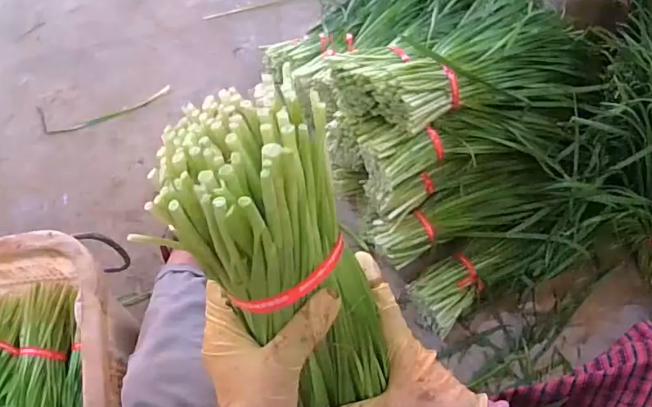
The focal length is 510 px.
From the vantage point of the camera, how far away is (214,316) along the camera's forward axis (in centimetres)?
32.5

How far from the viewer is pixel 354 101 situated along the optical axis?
725 mm

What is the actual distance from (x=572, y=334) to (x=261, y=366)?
28.73 inches

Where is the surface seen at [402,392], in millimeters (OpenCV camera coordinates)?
(61, 136, 348)

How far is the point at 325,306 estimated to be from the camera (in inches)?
11.60

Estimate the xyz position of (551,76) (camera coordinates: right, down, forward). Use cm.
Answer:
(38.0, -20.7, 75.3)

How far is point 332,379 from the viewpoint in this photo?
331 millimetres

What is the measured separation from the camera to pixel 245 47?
1110 mm

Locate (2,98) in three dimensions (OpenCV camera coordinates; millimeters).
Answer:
(-786, -275, 1042)

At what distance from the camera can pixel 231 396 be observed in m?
0.298

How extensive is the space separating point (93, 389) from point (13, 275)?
232mm

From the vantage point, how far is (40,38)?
113.0 cm

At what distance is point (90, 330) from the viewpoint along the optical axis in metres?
0.469

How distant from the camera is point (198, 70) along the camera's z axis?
3.519 feet
